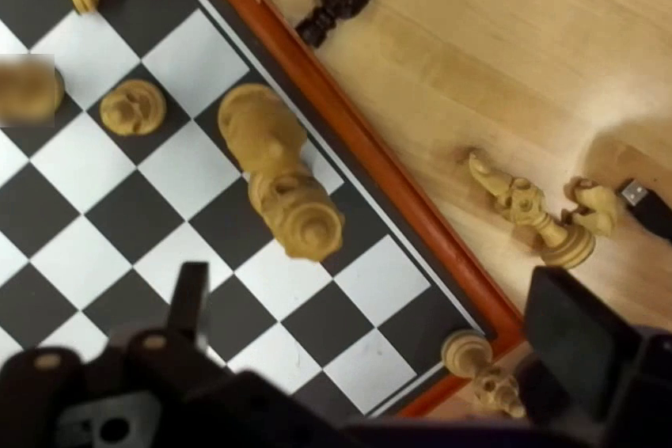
### If I'm looking through this camera, how far away is the dark square at <28, 210> in millimeters? A rough figure will do. Use a full sentence.
The dark square at <28, 210> appears at a camera distance of 310 mm.

### To grasp the dark square at <28, 210>, what opening width is needed in millimeters? A rough figure will do. Use a full sentence.
The dark square at <28, 210> has a width of 38 mm.

